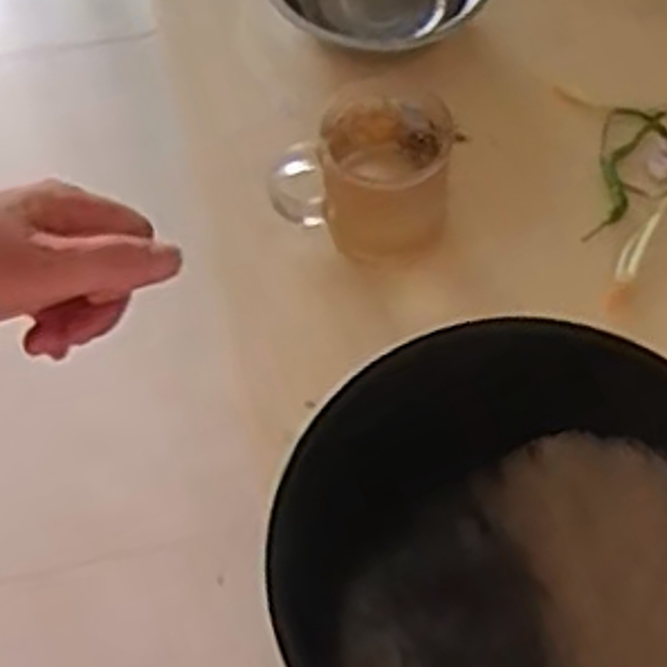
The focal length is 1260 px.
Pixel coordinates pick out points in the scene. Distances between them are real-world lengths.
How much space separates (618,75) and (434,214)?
195mm

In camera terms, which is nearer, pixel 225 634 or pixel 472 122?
pixel 472 122

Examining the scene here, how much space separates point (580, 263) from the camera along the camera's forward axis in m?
0.80

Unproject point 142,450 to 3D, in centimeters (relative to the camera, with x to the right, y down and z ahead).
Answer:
(-22.4, 13.6, 153.8)

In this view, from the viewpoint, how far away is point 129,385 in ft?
4.94

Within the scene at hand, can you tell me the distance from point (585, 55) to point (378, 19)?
166mm

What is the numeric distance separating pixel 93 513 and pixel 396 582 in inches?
35.81

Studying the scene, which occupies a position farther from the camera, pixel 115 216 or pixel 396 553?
pixel 396 553

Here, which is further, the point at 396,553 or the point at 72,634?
the point at 72,634

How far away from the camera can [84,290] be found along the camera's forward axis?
52.0cm

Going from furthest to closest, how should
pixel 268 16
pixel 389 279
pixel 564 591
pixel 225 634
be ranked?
pixel 225 634 → pixel 268 16 → pixel 389 279 → pixel 564 591

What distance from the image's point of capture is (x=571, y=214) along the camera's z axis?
80.9 centimetres

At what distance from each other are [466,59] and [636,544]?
38.1cm

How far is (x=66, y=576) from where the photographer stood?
5.061 feet

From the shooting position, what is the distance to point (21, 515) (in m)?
1.53

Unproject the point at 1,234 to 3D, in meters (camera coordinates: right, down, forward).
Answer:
(-0.129, -0.039, 0.502)

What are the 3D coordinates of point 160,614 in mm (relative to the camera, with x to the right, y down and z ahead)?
(-198, 324, 1525)

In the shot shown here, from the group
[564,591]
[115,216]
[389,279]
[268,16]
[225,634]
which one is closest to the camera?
[115,216]

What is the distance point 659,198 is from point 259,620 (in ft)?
2.83

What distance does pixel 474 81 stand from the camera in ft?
2.86

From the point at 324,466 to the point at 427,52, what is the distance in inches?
12.69

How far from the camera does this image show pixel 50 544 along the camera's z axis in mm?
1544

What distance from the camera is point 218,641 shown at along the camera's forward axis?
149.8 cm
